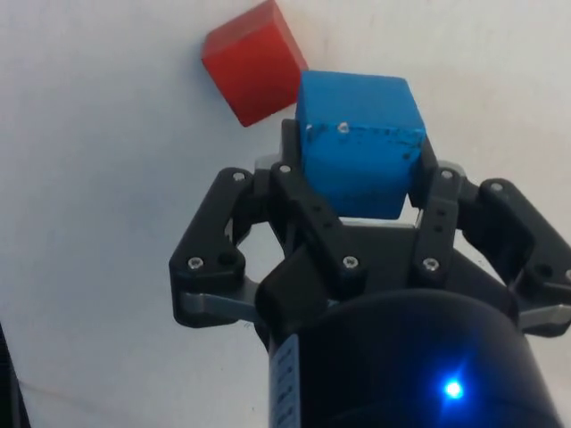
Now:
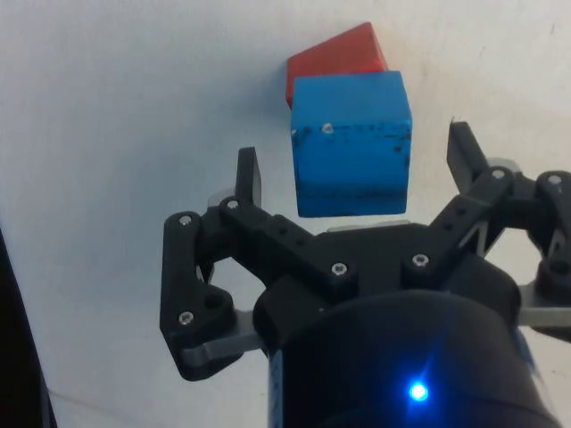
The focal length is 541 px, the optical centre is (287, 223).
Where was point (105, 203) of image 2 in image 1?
[58, 182]
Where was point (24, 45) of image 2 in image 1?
out of view
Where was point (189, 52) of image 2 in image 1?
[120, 33]
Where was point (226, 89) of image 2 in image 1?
[156, 65]
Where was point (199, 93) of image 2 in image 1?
[133, 70]
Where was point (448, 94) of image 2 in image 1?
[348, 58]
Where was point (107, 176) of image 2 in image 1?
[58, 155]
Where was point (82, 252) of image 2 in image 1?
[41, 233]
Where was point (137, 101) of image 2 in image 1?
[79, 81]
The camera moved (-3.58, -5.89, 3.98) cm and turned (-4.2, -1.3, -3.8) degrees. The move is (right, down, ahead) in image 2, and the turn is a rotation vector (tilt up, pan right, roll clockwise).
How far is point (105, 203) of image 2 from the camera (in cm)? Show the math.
Same point in image 1: (58, 182)
Lens distortion: small
With the camera's turn undone = (58, 182) rotated by (4.2, 1.3, 3.8) degrees = (75, 128)
Disparity in y = 128 - 203 = -75 px
Pixels from centre = 128 - 223 = -95 px
Depth = (focal length · move down - pixels from centre · move ahead) / disparity = (541 · (-5.89) - (-95) · 3.98) / (-75) = (-3186.49 - (-378.1)) / (-75) = -2808.39 / (-75) = 37.4 cm
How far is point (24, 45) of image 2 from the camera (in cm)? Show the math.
Same point in image 1: out of view, so can't triangulate
Estimated depth ≈ 30.6 cm
